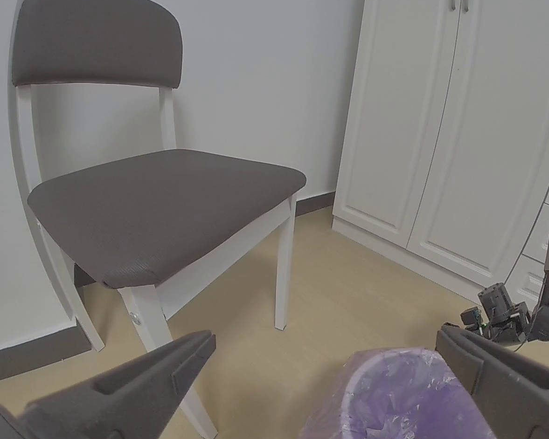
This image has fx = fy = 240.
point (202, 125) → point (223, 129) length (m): 0.08
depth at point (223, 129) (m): 0.86
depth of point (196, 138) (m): 0.81
